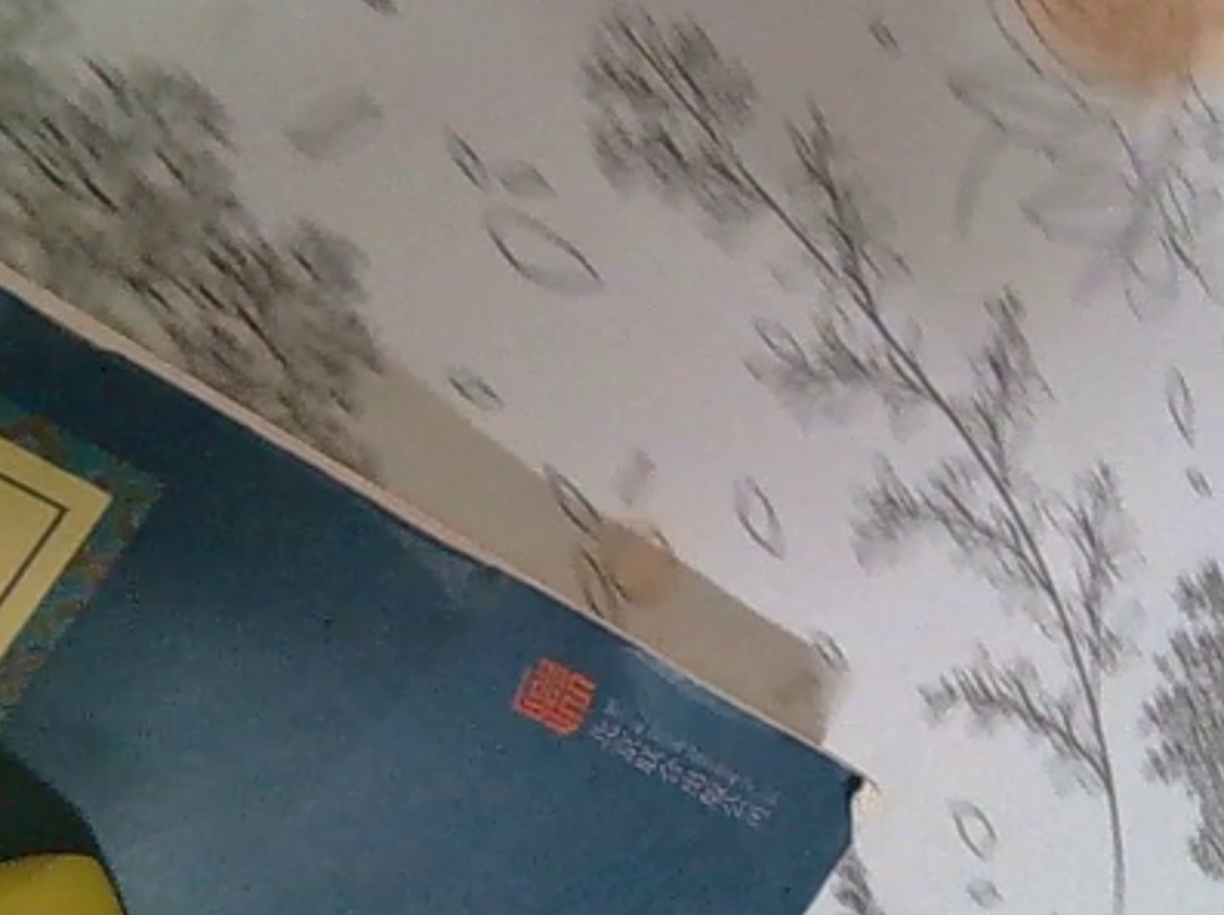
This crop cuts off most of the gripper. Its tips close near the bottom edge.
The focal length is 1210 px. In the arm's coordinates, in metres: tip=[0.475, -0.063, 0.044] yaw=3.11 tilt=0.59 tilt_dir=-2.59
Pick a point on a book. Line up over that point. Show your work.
Book: pixel (300, 833)
Spot straight below the gripper: (599, 812)
Offset right in the image ≈ -0.026 m
Offset up in the image ≈ 0.003 m
Image right, in the arm's axes = (cos(yaw), sin(yaw)) = (cos(3.11), sin(3.11)) = (-1.000, 0.032)
Image up, in the arm's axes = (-sin(yaw), cos(yaw)) = (-0.032, -1.000)
Move = offset right × image right + offset up × image up = -0.026 × (-1.000, 0.032) + 0.003 × (-0.032, -1.000) = (0.026, -0.004) m
Target = tip + move = (0.475, -0.063) + (0.026, -0.004) = (0.501, -0.067) m
Length of the move = √(0.026² + (-0.004)²) = 0.026 m
Lined up before moving (within 0.02 m)? 0.026 ≥ 0.02, so no
